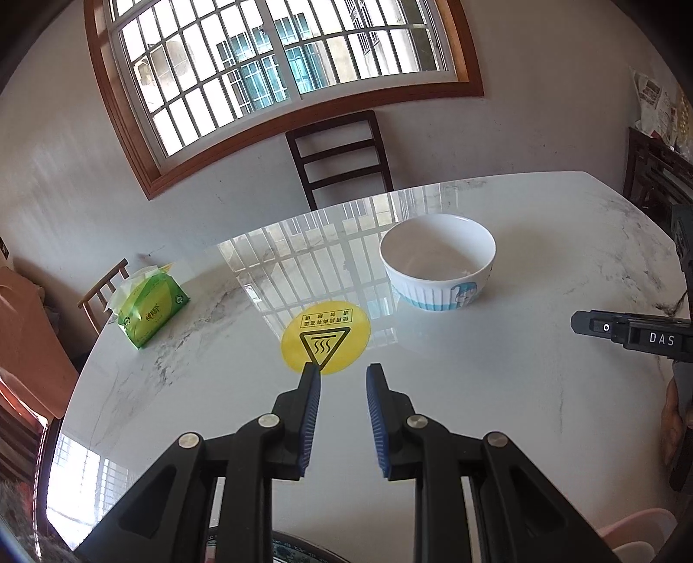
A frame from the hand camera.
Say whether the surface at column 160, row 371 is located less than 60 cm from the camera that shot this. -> Yes
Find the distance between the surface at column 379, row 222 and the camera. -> 40.7 cm
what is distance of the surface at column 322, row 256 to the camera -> 37.7 cm
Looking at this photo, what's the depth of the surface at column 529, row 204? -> 34.6 cm
